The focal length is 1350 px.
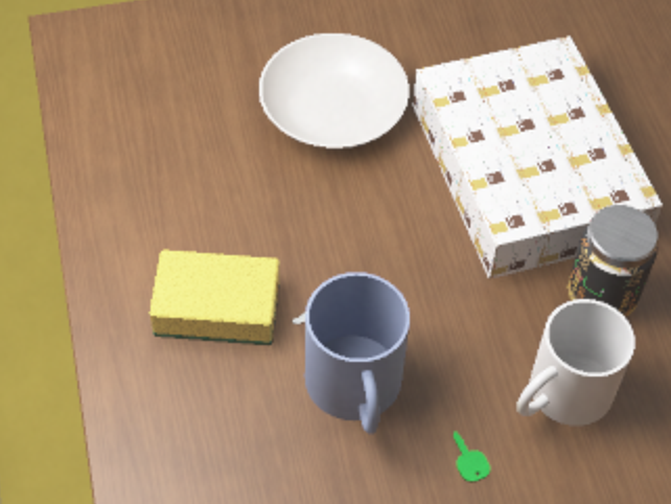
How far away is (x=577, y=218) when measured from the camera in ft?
4.17

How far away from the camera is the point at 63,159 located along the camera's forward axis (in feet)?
4.49

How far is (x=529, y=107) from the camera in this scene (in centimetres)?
134.7

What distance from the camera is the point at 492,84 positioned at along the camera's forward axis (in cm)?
136.2

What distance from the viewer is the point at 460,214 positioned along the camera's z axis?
1.34 m

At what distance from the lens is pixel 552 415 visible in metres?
1.21

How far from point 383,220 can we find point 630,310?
0.25 meters

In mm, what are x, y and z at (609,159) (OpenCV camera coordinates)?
(265, -89, 1312)

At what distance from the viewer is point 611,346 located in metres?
1.21

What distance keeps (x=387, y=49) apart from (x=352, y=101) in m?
0.09

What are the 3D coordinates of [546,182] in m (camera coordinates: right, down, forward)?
(0.202, -0.066, 1.295)

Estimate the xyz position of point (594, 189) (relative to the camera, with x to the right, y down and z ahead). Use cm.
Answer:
(24.7, -6.0, 129.2)

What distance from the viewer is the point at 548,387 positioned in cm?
118.8

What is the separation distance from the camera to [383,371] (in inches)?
45.28
